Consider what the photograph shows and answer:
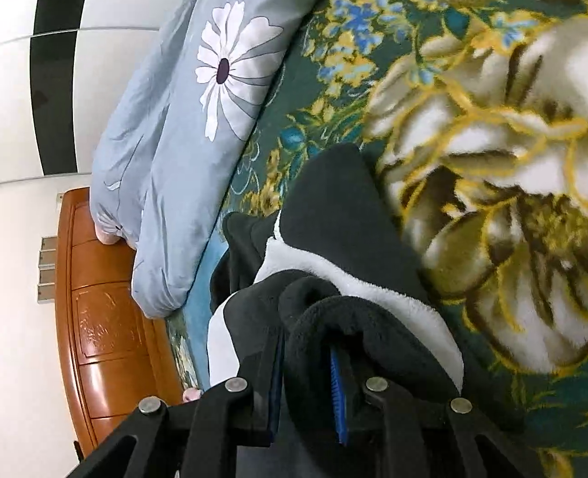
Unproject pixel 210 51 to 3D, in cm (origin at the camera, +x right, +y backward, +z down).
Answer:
(-11.7, -31.7, -26.5)

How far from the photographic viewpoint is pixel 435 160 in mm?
128

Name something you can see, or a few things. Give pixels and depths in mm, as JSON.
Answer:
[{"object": "wooden headboard", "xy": [106, 325], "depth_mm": 1066}]

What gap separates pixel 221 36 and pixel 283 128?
17.7 cm

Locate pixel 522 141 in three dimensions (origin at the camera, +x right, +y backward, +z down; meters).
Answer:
(0.099, -0.087, -0.045)

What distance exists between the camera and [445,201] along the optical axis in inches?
4.93

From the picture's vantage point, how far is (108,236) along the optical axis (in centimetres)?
116.0

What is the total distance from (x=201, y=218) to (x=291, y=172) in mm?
251

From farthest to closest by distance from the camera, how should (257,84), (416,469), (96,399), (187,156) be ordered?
(96,399) → (187,156) → (257,84) → (416,469)

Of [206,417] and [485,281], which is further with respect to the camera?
[485,281]

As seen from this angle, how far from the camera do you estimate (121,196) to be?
2.801 feet

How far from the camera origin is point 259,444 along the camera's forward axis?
6.2 centimetres

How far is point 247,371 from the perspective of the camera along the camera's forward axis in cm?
8.7

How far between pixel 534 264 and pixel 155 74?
954 mm

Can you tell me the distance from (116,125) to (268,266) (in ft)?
2.974

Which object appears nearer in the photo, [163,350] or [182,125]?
[182,125]

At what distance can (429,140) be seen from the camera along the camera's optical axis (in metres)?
0.130

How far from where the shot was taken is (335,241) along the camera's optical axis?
147 millimetres
